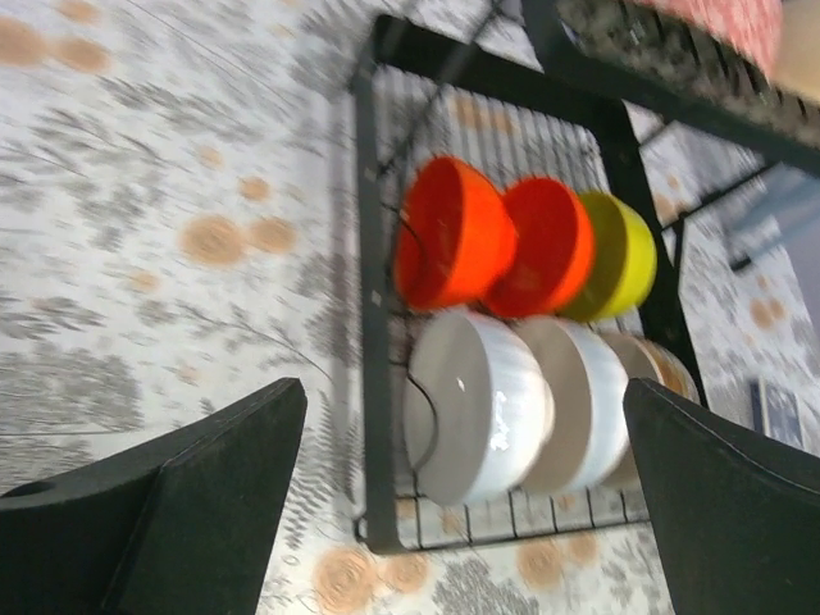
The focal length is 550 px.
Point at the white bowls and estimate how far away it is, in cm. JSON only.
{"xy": [481, 404], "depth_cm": 30.1}
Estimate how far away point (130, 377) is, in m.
0.321
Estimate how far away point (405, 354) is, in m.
0.414
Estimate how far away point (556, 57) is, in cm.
23.3
